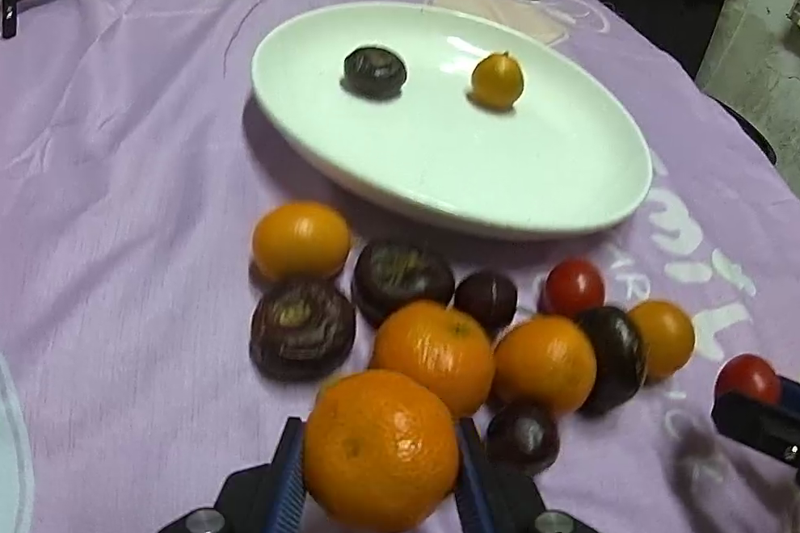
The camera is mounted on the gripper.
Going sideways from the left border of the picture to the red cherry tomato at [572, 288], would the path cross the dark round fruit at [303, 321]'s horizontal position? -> yes
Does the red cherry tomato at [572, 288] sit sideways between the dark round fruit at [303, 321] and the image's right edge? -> yes
